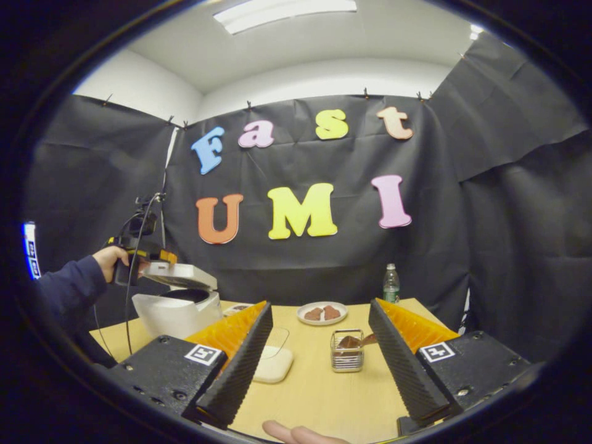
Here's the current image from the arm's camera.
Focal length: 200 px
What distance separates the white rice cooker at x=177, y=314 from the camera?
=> about 390 mm
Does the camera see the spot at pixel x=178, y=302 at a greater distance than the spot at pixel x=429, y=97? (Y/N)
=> N
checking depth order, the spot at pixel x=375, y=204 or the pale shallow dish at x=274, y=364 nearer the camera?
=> the pale shallow dish at x=274, y=364
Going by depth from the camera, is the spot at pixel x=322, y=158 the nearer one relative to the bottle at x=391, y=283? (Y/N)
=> N
